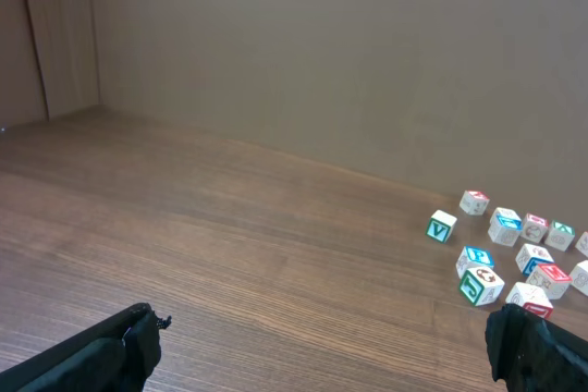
Query: Is the cat cube at (482, 283) less than 470 mm away from the gripper tips or not? Yes or no?
Result: yes
Query: What is the Euclidean distance from the gripper fingertips to the football cube at (548, 278) (mm)? Leave out the unit.
Result: 411
